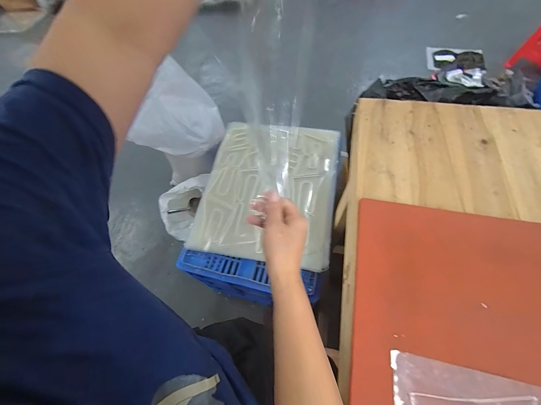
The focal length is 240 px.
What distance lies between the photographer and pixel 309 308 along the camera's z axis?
25.9 centimetres

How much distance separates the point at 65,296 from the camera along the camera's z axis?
0.560ft

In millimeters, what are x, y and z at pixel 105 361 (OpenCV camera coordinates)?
(-129, 124, 185)

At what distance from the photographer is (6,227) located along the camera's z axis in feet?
0.496

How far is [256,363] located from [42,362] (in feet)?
1.202

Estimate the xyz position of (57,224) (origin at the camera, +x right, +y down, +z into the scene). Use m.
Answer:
(-0.160, 0.017, 0.178)

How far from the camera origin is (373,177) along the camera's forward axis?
0.527 metres

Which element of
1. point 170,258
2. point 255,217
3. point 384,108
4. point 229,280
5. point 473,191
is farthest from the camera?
point 170,258

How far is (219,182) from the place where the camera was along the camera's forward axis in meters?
0.881

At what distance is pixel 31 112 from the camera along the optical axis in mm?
170

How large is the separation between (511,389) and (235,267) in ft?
2.042

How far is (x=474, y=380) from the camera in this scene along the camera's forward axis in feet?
1.130

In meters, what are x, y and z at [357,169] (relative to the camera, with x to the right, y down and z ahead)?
(0.208, -0.080, 0.568)

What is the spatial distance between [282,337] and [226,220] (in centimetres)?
59.5

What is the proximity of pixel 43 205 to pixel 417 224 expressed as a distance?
0.535 metres

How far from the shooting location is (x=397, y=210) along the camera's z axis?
47.7 centimetres

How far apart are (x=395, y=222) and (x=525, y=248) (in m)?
0.201

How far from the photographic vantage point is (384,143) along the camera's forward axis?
58.1 cm

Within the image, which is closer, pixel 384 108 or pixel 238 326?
pixel 238 326

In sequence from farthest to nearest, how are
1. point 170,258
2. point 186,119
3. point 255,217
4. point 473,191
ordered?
point 170,258, point 186,119, point 473,191, point 255,217

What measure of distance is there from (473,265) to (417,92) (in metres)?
0.797

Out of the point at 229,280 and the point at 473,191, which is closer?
the point at 473,191

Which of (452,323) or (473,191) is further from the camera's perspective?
(473,191)
